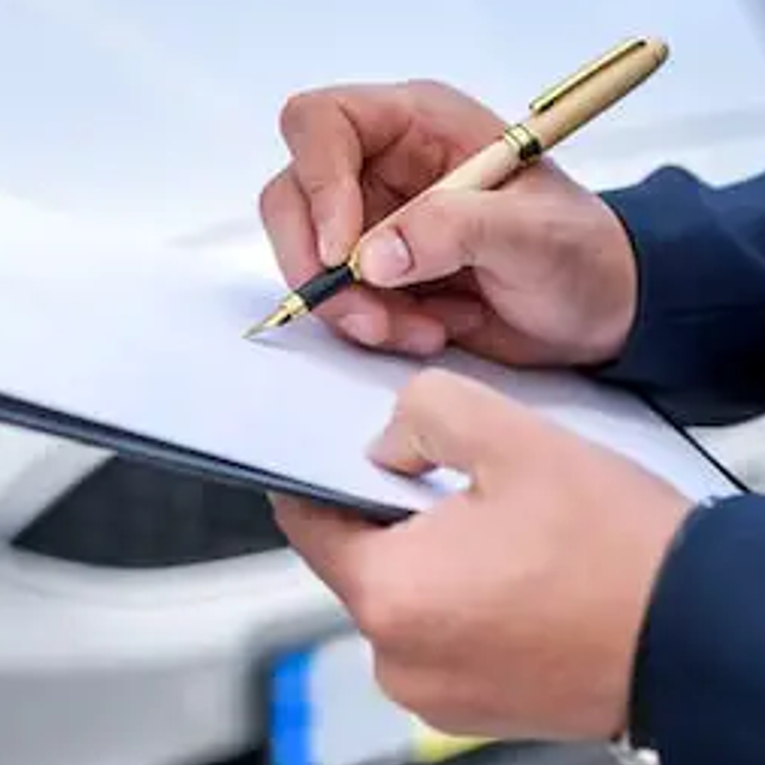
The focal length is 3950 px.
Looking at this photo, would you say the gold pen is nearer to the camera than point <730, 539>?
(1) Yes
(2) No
2
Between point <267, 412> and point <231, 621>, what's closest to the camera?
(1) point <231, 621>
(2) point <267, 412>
2
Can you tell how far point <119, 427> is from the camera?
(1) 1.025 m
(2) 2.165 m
1
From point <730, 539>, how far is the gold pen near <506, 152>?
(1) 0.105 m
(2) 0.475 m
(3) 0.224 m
3
